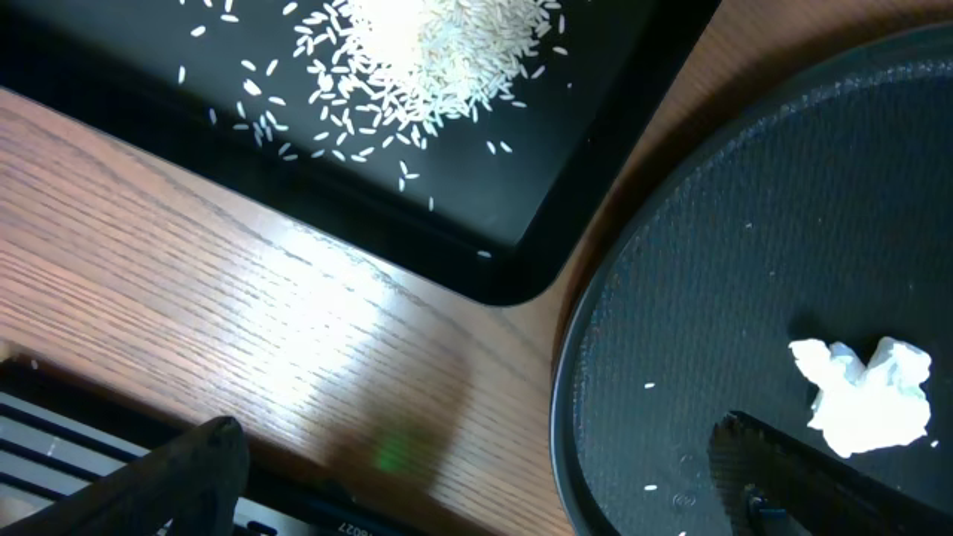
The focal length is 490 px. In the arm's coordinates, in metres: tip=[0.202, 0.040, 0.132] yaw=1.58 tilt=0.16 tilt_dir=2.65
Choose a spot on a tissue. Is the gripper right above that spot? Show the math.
Tissue: pixel (871, 404)
Going straight down, the gripper lands at: (455, 253)
Gap right in the picture ≈ 0.214 m
Gap up in the picture ≈ -0.080 m
Picture right, in the arm's axes = (cos(yaw), sin(yaw)) = (cos(1.58), sin(1.58)) = (-0.009, 1.000)
Picture up, in the arm's axes = (-sin(yaw), cos(yaw)) = (-1.000, -0.009)
Move = gap right * picture right + gap up * picture up = 0.214 * (-0.009, 1.000) + (-0.080) * (-1.000, -0.009) = (0.078, 0.215) m
Target = tip + move = (0.202, 0.040) + (0.078, 0.215) = (0.280, 0.255) m
Distance to move = sqrt(0.078^2 + 0.215^2) = 0.229 m
Lined up (within 0.02 m)? 0.229 >= 0.02, so no
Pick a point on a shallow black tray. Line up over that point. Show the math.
Shallow black tray: pixel (94, 54)
Going straight down, the gripper lands at: (455, 253)
Gap right in the picture ≈ -0.145 m
Gap up in the picture ≈ 0.083 m
Picture right, in the arm's axes = (cos(yaw), sin(yaw)) = (cos(1.58), sin(1.58)) = (-0.009, 1.000)
Picture up, in the arm's axes = (-sin(yaw), cos(yaw)) = (-1.000, -0.009)
Move = gap right * picture right + gap up * picture up = -0.145 * (-0.009, 1.000) + 0.083 * (-1.000, -0.009) = (-0.082, -0.146) m
Target = tip + move = (0.202, 0.040) + (-0.082, -0.146) = (0.120, -0.106) m
Distance to move = sqrt((-0.082)^2 + (-0.146)^2) = 0.167 m
Lined up before the move (within 0.02 m)? 0.167 >= 0.02, so no
